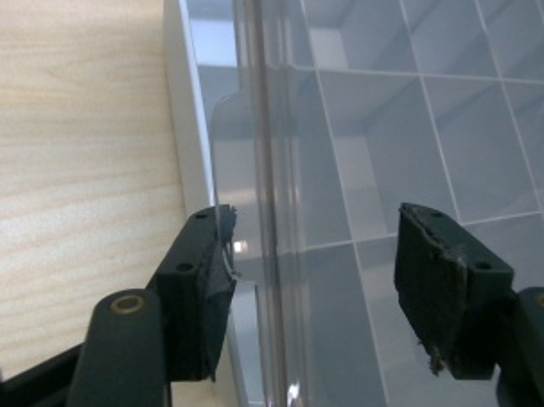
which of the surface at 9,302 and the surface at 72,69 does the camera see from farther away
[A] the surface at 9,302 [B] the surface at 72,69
[B]

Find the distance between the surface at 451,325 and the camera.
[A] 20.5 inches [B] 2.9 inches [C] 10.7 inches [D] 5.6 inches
[B]

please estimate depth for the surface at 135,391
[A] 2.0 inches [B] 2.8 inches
[A]

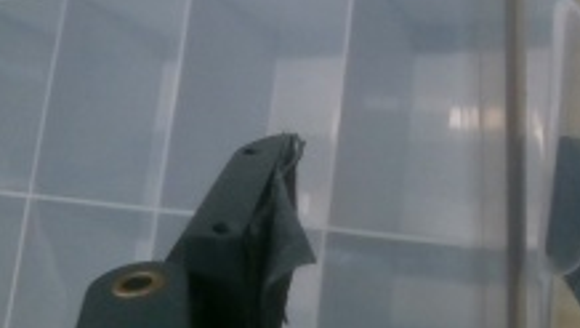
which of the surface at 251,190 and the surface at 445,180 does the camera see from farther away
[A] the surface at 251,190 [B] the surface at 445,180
[B]

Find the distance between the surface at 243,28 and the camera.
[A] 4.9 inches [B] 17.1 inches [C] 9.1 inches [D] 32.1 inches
[C]

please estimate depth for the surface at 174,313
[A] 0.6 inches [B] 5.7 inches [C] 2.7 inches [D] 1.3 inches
[C]

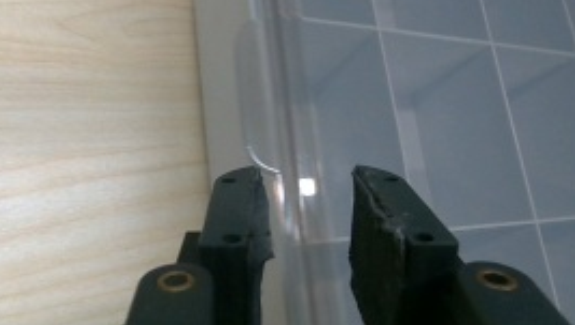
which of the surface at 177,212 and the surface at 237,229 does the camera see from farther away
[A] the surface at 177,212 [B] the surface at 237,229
[A]

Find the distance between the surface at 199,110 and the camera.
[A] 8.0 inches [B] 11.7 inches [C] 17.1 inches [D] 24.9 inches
[A]

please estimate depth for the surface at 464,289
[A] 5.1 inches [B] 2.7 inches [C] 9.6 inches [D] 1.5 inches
[B]

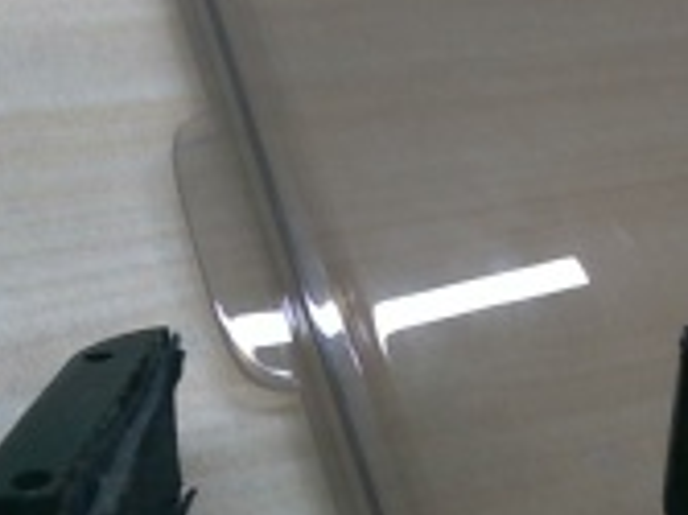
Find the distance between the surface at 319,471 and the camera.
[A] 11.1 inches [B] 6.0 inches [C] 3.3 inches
[B]

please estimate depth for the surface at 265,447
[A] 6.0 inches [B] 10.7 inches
[A]

